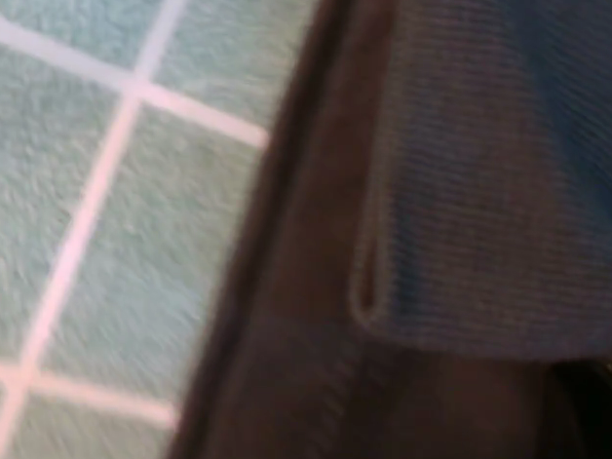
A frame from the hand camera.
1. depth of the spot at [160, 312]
approx. 0.110m
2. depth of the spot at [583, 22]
approx. 0.124m
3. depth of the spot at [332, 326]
approx. 0.116m
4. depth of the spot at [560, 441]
approx. 0.096m
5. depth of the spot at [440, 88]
approx. 0.112m
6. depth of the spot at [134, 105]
approx. 0.106m
